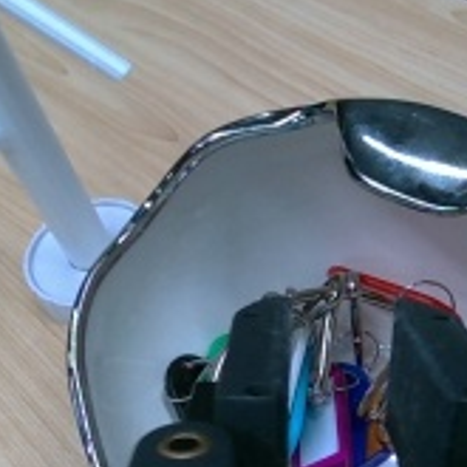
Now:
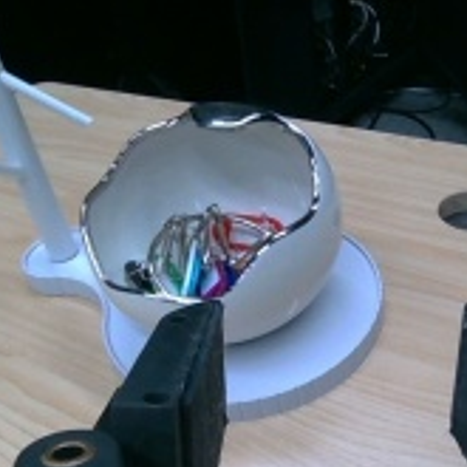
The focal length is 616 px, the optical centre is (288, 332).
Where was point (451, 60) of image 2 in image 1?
out of view
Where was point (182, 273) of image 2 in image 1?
hidden
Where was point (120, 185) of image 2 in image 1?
[168, 228]
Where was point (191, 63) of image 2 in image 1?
out of view
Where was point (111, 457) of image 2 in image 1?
on the gripper
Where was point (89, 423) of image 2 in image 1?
out of view
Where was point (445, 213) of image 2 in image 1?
out of view
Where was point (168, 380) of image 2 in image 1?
on the gripper
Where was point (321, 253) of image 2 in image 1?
out of view
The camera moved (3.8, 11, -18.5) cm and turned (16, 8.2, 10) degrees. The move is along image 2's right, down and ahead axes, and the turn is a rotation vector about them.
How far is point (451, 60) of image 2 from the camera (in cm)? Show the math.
In image 1: out of view, so can't triangulate
Estimated depth ≈ 169.5 cm
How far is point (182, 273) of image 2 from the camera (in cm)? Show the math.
In image 1: hidden, so can't triangulate
Estimated depth ≈ 35.5 cm
